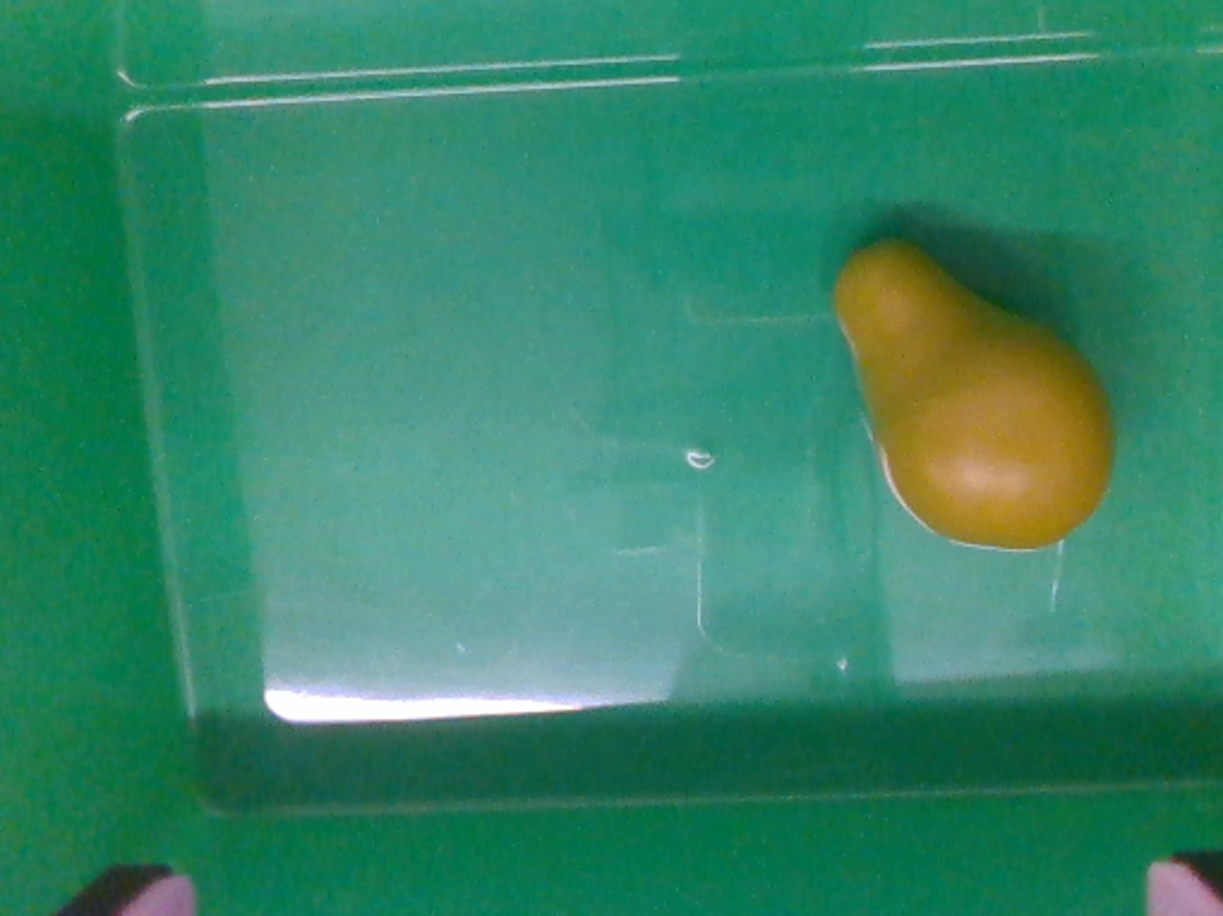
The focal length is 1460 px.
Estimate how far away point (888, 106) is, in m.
0.438
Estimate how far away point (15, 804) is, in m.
0.386
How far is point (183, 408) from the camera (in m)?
0.460
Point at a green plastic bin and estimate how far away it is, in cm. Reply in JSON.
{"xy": [392, 471], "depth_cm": 46.2}
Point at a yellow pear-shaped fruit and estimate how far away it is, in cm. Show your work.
Location: (993, 423)
Edge pixels: (946, 271), (1030, 548)
Size in the image = sqrt((1030 - 946)**2 + (548 - 271)**2) = 289 px
Actual size ~ 8.2 cm
Depth = focal length * actual size / size in the image = 1460 * 8.2 / 289 = 41.4 cm
